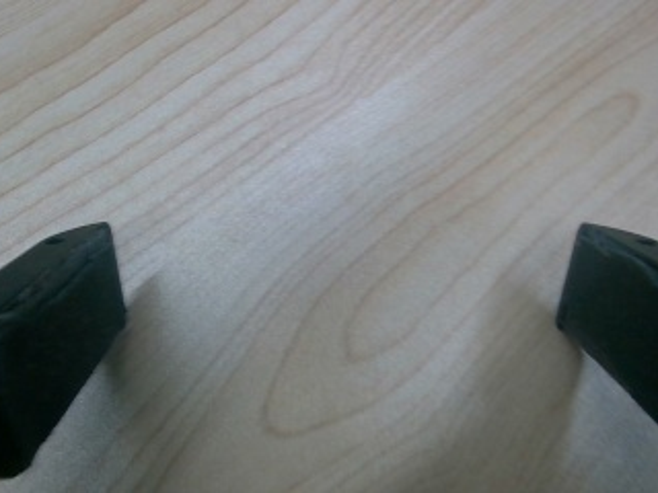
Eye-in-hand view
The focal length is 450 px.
Q: Determine whether point (578, 300) or point (527, 138) is closer to the camera.
A: point (578, 300)
Q: camera to point (299, 469) longer than camera to point (576, 105)?
A: no
Q: How far from the camera would you say point (543, 46) is? No need to be exact.
A: 13 centimeters
Q: What's the depth to point (547, 74)? No need to be exact.
A: 13 centimeters
Q: At what distance from the camera does point (348, 56) appear? No need to be exact.
A: 13 centimeters
Q: How far apart are point (527, 138) and point (578, 300) in real space, point to point? No need to be exact.
A: 5 centimeters
Q: Next, the distance between point (348, 56) and point (543, 46). No need to be exact.
A: 6 centimeters
